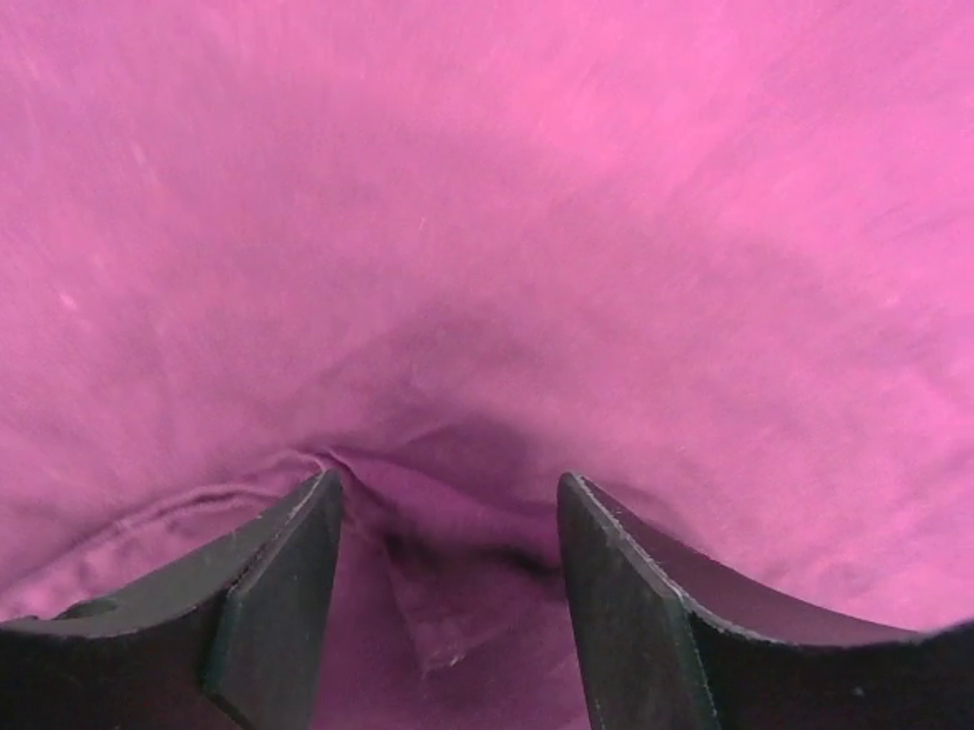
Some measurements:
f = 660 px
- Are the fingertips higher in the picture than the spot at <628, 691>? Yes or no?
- yes
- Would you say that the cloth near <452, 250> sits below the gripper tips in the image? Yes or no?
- no
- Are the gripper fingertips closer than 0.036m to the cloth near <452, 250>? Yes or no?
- no
